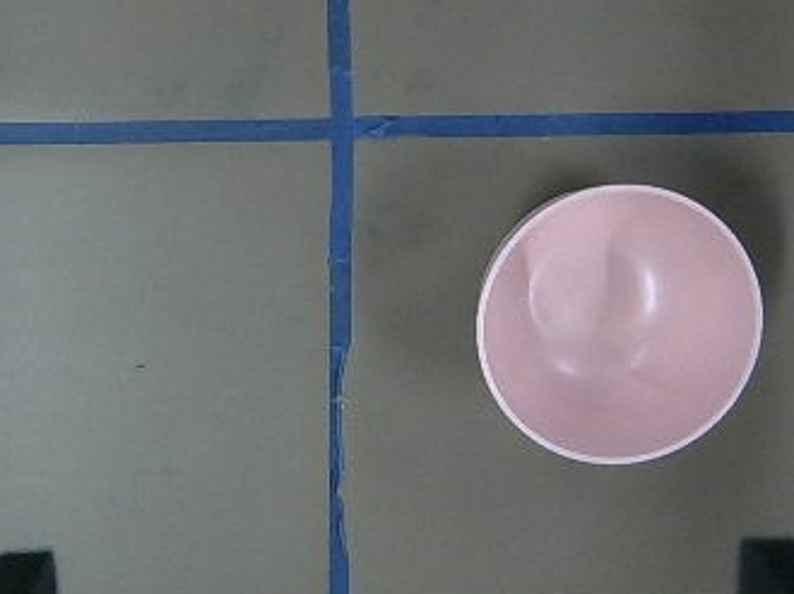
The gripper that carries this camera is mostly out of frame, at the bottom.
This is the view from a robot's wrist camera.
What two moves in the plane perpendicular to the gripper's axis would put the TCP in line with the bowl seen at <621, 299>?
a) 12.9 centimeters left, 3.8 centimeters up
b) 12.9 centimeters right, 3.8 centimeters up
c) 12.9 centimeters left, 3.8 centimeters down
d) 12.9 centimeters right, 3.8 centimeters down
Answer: d
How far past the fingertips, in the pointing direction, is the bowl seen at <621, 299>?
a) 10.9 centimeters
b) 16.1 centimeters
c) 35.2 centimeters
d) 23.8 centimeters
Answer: c
